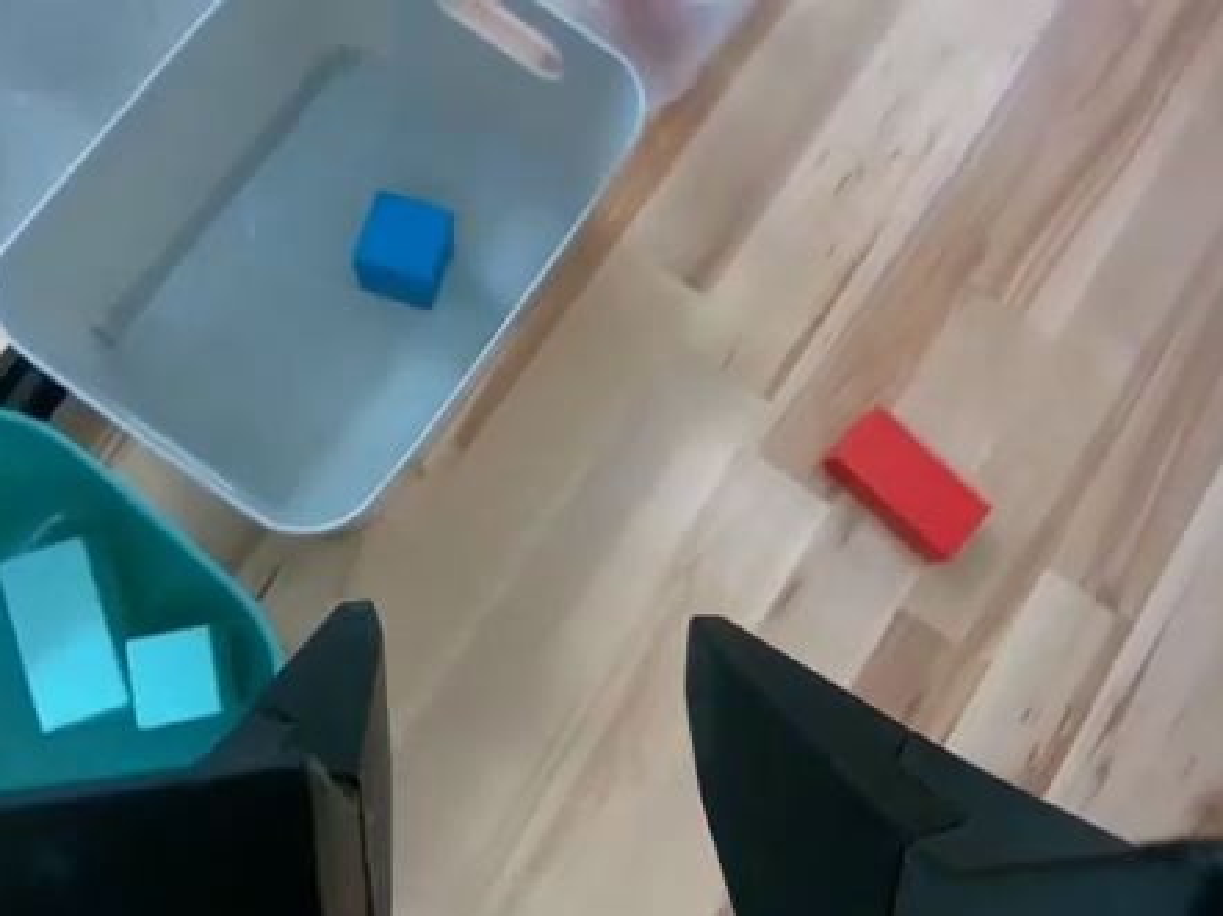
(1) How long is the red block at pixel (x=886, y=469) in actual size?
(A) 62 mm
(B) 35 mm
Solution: (A)
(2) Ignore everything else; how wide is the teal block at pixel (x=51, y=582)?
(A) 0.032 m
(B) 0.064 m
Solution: (A)
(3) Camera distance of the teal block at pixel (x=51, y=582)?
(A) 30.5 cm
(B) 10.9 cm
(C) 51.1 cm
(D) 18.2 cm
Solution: (A)
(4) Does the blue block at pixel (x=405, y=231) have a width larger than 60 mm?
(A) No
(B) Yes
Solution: (A)
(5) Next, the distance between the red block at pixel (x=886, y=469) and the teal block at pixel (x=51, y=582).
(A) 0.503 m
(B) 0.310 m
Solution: (B)
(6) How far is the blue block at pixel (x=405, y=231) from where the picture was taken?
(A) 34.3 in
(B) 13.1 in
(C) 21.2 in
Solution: (B)
